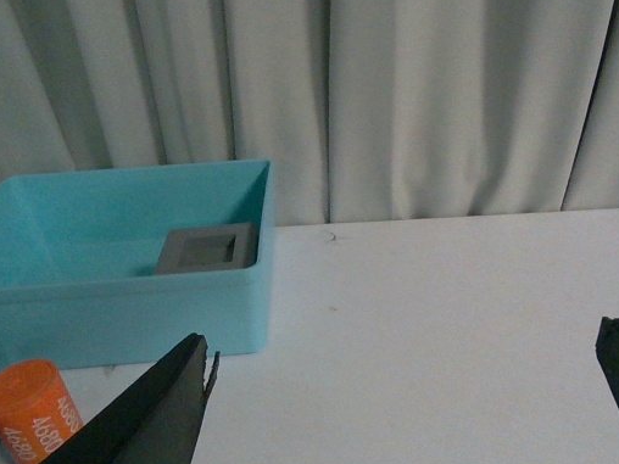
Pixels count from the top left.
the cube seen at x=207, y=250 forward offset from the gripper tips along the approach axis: 32.8 cm
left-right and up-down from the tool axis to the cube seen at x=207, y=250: Left: 14.4 cm, then down: 18.9 cm
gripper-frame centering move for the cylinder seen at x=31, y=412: Left: 22.0 cm, then down: 20.1 cm
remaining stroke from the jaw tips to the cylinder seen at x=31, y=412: 14.3 cm
